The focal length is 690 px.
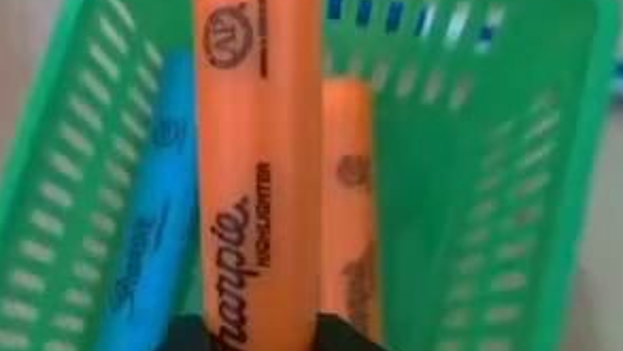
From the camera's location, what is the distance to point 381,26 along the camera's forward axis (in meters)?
0.172

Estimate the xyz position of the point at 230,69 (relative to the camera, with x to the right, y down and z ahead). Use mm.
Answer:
(-10, -13, 84)

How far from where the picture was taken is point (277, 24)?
0.084 meters

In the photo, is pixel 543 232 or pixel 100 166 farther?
pixel 100 166

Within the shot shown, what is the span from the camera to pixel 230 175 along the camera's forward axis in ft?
0.282

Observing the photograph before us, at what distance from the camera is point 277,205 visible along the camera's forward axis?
0.284ft

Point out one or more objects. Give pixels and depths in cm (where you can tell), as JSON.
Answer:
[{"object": "green basket", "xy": [504, 258]}, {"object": "orange highlighter", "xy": [254, 152], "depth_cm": 8.5}]

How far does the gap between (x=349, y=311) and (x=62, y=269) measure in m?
0.071

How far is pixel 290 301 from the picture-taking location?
0.088 m

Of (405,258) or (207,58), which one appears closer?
(207,58)

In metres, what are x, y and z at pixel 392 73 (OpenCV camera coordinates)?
(0.020, -0.026, 0.185)

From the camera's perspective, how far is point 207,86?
0.086 metres

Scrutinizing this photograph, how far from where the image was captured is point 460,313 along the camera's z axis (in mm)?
173

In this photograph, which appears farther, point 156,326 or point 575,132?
point 156,326

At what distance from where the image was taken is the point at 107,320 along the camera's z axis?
174 mm

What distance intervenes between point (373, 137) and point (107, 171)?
0.228ft

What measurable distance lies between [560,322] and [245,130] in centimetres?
8.1
